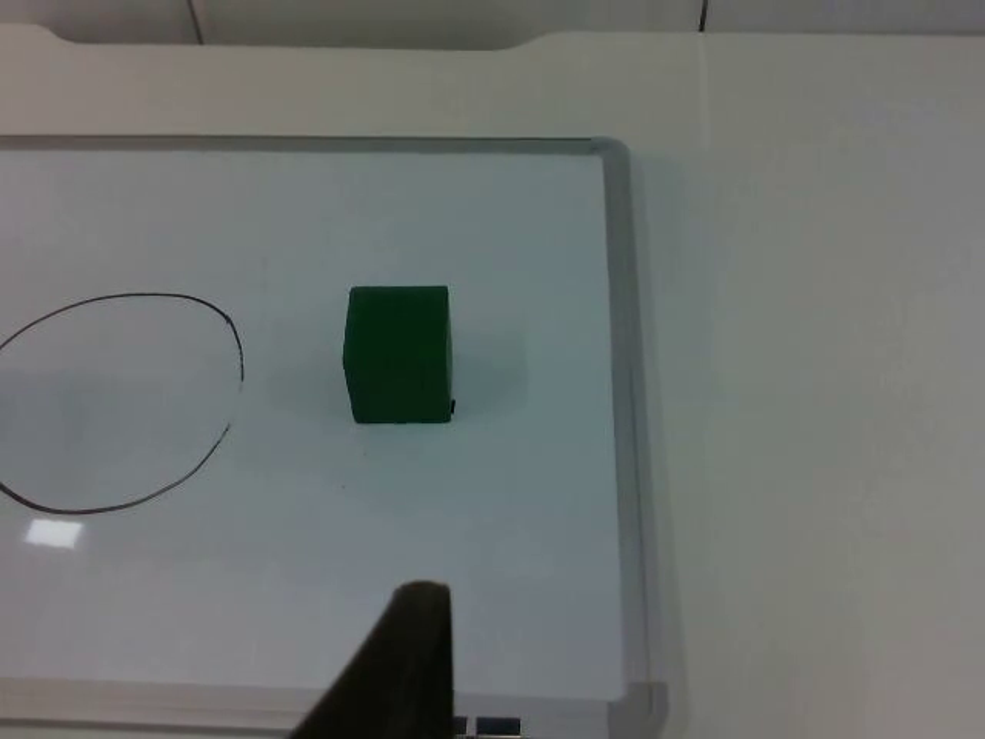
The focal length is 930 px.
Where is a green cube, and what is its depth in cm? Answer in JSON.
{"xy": [397, 327], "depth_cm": 43.9}
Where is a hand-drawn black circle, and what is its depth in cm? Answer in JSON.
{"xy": [120, 296], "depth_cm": 53.4}
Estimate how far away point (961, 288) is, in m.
0.519
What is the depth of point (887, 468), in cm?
44.6
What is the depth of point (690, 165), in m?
0.596
